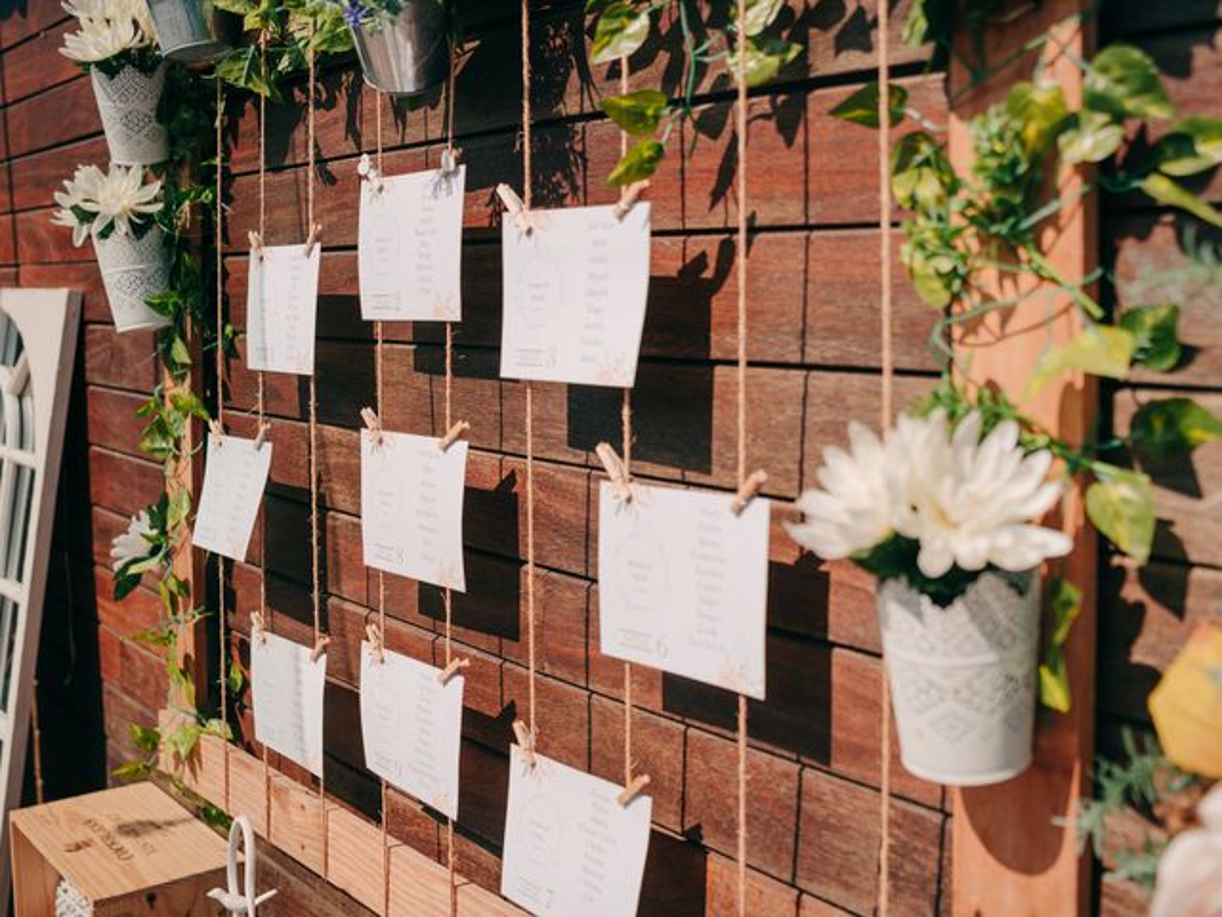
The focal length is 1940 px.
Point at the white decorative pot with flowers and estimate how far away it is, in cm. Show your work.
Location: (948, 581)
Endpoints: (917, 417), (982, 784)
Size in pixels = sqrt((982 - 917)^2 + (784 - 417)^2) = 373 px
Actual size ≈ 23.9 cm
Depth = focal length * actual size / size in pixels = 1940 * 23.9 / 373 = 124.3 cm
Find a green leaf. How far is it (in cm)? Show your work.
Location: (1087, 356)
Endpoints: (1032, 373), (1135, 341)
Size in pixels = sqrt((1135 - 1032)^2 + (373 - 341)^2) = 108 px
Actual size ≈ 6.9 cm
Depth = focal length * actual size / size in pixels = 1940 * 6.9 / 108 = 123.9 cm
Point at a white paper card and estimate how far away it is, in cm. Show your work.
Location: (684, 583)
Endpoints: (632, 486), (749, 696)
Size in pixels = sqrt((749 - 632)^2 + (696 - 486)^2) = 240 px
Actual size ≈ 18.7 cm
Depth = focal length * actual size / size in pixels = 1940 * 18.7 / 240 = 151.2 cm
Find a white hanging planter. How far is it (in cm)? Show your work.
Location: (963, 677)
Endpoints: (965, 786), (969, 587)
Size in pixels = sqrt((969 - 965)^2 + (786 - 587)^2) = 199 px
Actual size ≈ 12.9 cm
Depth = focal length * actual size / size in pixels = 1940 * 12.9 / 199 = 125.8 cm
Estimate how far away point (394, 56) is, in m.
1.75
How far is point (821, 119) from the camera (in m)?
1.45
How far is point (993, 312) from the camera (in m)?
1.31
